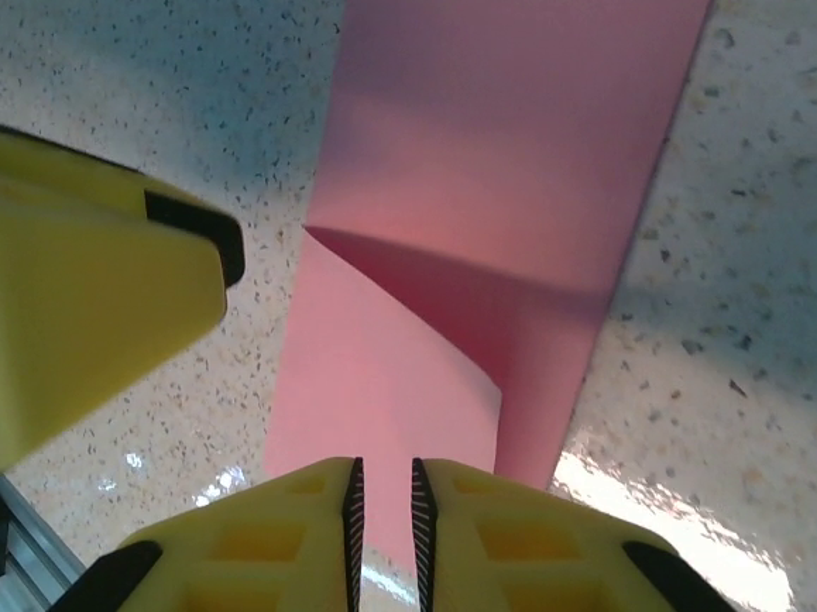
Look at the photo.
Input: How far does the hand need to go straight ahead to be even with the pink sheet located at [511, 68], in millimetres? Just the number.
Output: 78
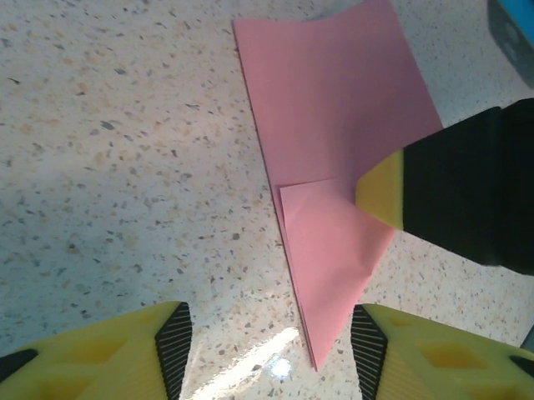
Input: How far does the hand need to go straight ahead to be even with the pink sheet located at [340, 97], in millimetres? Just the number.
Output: 151
